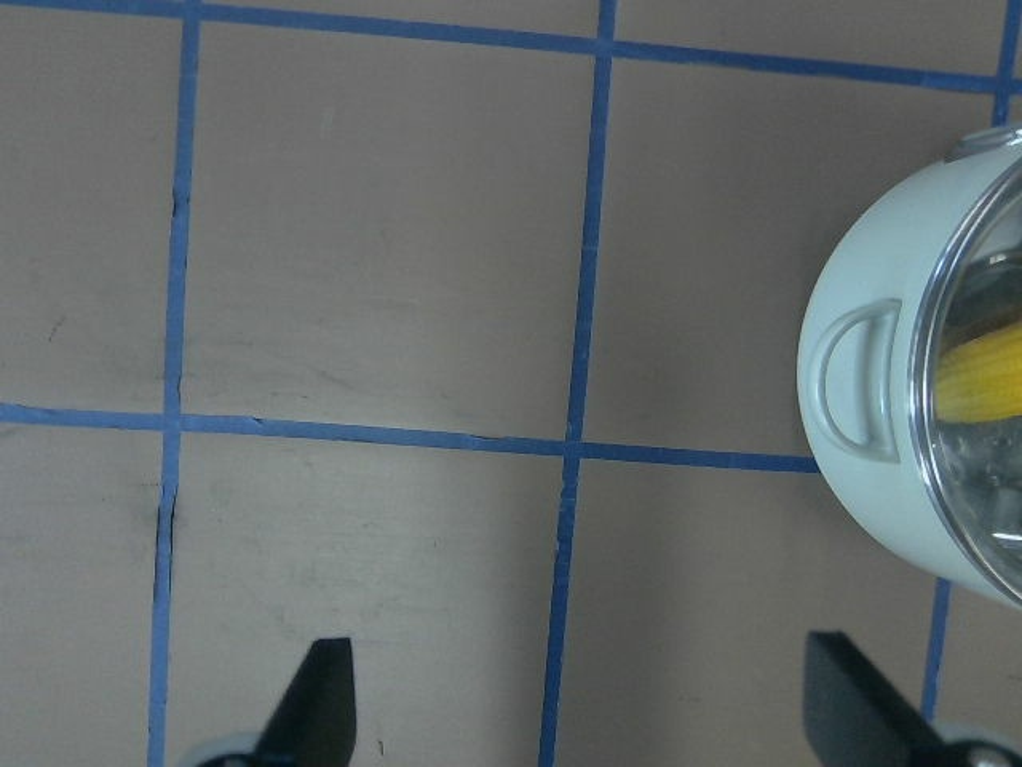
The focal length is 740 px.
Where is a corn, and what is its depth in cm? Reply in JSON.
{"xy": [978, 390], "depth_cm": 37.2}
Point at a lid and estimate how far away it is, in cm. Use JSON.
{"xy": [966, 350], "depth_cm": 38.2}
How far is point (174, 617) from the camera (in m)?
0.44
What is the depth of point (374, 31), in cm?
42.4
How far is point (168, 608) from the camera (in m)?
0.44
